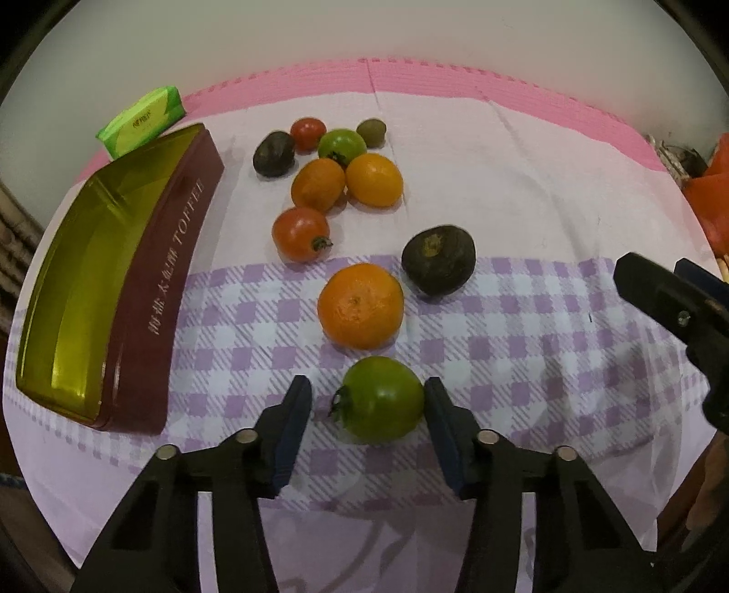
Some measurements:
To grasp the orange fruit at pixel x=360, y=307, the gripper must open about 0.038 m.
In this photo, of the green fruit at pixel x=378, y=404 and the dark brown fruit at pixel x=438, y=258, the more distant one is the dark brown fruit.
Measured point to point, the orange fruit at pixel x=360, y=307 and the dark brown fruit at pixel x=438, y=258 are 0.048 m apart.
